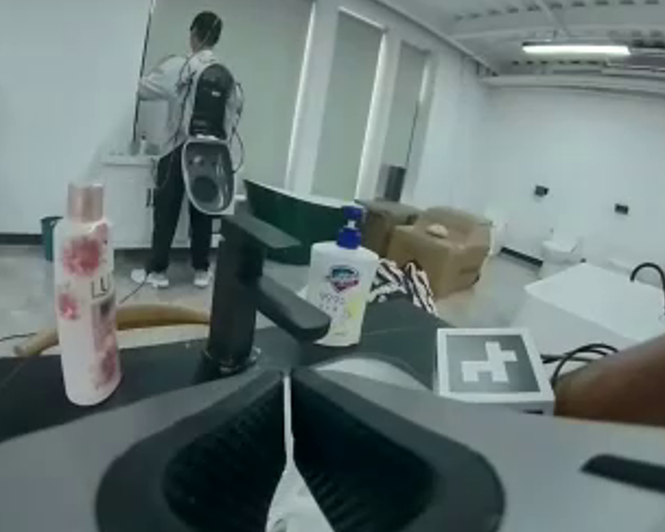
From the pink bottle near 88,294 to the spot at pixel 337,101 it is 3.50 meters.
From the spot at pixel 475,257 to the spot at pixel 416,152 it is 1.90 meters.
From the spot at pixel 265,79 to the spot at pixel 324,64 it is 0.64 meters.
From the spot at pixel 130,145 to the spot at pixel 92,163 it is 0.32 meters.
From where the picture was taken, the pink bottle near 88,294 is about 0.23 meters away.
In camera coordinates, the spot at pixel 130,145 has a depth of 2.13 meters.
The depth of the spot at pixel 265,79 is 2.69 meters.
